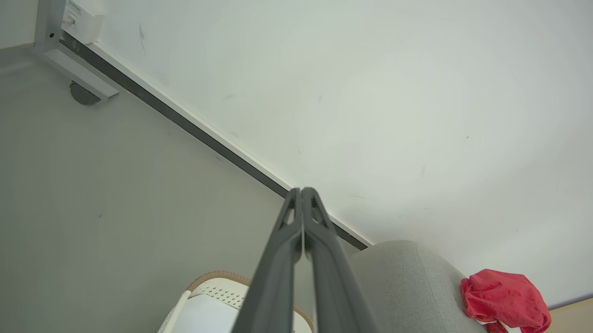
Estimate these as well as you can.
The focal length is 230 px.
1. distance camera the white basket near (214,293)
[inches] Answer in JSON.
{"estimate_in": 17}
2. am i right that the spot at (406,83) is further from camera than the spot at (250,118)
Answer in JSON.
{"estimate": false}
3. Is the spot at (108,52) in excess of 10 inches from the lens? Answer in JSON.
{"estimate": true}
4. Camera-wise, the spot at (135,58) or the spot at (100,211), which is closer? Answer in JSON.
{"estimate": "spot at (100,211)"}
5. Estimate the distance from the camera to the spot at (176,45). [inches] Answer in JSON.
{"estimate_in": 24}
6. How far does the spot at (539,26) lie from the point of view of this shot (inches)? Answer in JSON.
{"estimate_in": 20}
